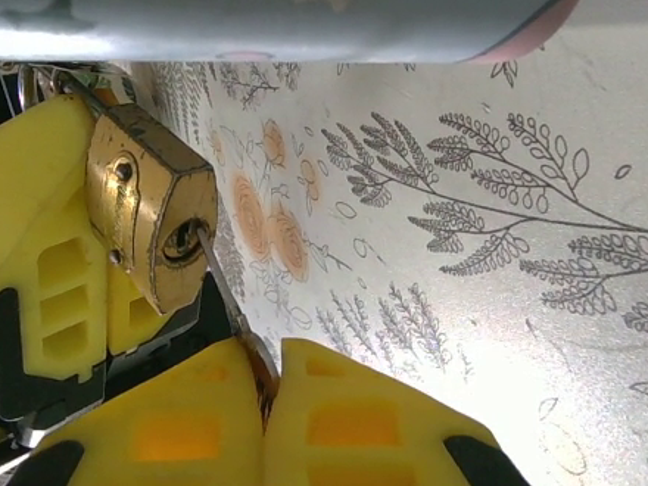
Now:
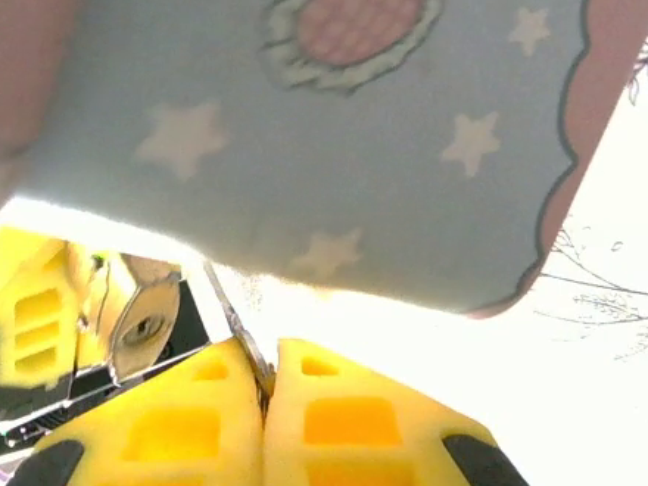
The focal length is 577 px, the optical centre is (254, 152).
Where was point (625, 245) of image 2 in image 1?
[634, 170]
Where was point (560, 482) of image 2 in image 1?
[567, 475]
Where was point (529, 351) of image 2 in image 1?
[519, 316]
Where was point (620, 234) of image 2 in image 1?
[626, 155]
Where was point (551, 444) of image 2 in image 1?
[554, 428]
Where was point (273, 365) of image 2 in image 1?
moved
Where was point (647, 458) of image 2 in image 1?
out of view
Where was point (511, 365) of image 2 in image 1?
[500, 334]
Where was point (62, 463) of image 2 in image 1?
on the gripper
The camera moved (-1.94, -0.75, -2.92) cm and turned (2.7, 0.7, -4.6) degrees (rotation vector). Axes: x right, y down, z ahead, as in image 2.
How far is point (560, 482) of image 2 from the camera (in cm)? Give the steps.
In image 1: (567, 475)
Lens distortion: small
With the camera's turn undone = (567, 475) rotated by (-2.7, -0.7, 4.6) degrees = (538, 534)
Shift in y = 534 − 482 = 52 px
Pixels from centre = 534 − 152 = 382 px
Depth = (focal length × move down − pixels from centre × move ahead) ÷ shift = (577 × (-0.75) − 382 × (-2.92)) ÷ 52 = (-432.75 − (-1115.44)) ÷ 52 = 682.69 ÷ 52 = 13.1 cm
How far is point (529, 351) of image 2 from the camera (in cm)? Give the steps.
In image 1: (519, 316)
Lens distortion: small
With the camera's turn undone = (519, 316) rotated by (-2.7, -0.7, 4.6) degrees = (499, 366)
Shift in x = 499 − 529 = -30 px
Pixels from centre = 499 − 254 = 245 px
Depth = (focal length × move right − pixels from centre × move ahead) ÷ shift = (577 × (-1.94) − 245 × (-2.92)) ÷ (-30) = (-1119.38 − (-715.4)) ÷ (-30) = -403.98 ÷ (-30) = 13.5 cm
